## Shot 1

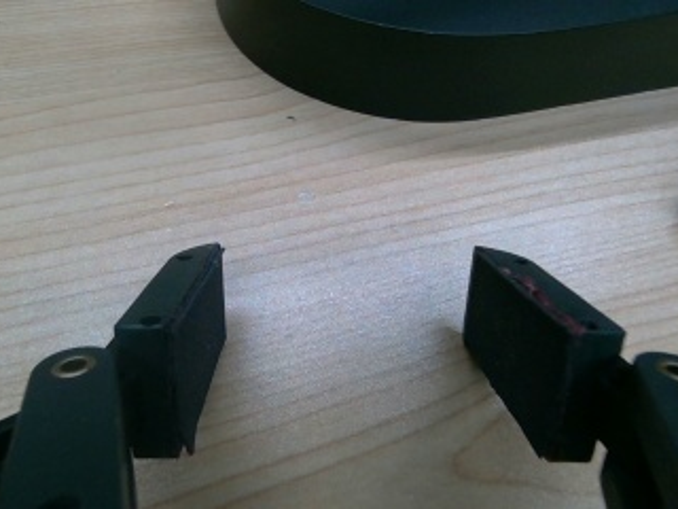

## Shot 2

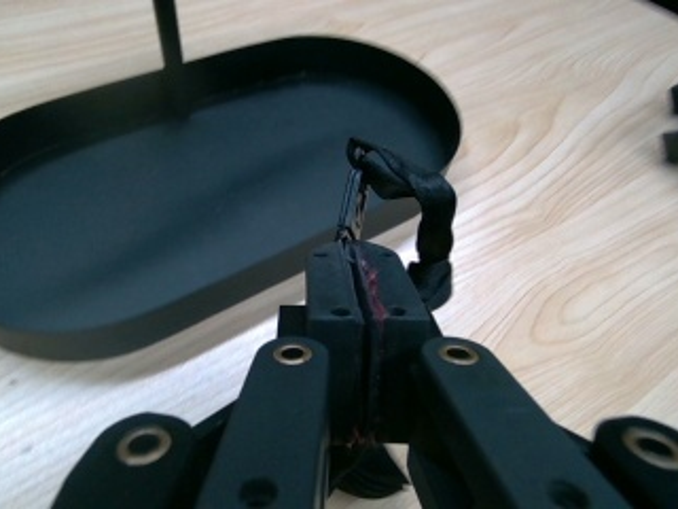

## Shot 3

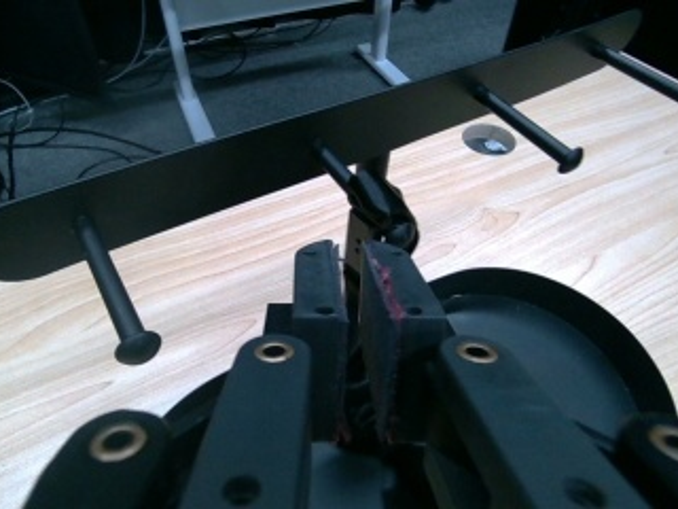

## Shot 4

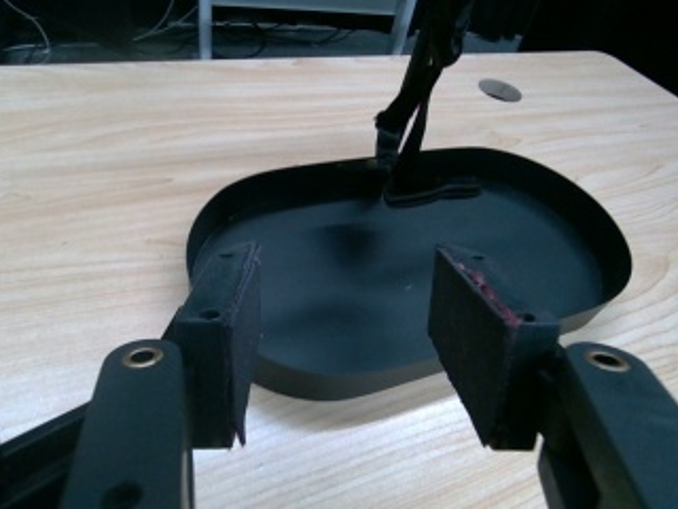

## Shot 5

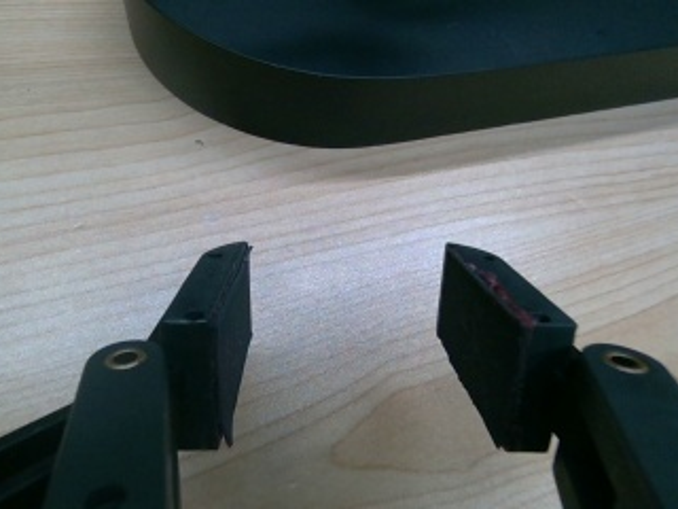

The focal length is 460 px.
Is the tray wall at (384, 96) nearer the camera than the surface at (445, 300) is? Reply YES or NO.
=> NO
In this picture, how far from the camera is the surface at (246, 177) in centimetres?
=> 14.5
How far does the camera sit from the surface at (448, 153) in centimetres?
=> 16.7
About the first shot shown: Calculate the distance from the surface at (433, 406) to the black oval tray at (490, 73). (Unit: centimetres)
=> 9.0
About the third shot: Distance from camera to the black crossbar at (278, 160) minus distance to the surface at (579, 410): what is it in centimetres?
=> -15.0
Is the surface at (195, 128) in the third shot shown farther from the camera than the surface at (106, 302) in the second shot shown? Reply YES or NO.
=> YES
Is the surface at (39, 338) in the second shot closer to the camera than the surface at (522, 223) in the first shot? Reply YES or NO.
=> NO
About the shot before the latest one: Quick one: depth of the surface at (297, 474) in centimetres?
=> 20.9
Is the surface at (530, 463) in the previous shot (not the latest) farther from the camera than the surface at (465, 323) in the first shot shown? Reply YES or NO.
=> YES
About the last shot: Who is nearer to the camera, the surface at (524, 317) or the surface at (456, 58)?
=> surface at (524, 317)
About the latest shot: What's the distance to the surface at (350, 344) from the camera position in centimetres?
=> 12.4
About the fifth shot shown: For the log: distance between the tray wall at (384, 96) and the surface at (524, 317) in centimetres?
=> 8.9
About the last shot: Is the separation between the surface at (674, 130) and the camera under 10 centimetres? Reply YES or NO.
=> NO
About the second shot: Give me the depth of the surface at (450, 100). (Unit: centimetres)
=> 29.1
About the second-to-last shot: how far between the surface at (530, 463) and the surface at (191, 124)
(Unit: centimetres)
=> 33.0
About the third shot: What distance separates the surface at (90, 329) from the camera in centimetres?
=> 29.4
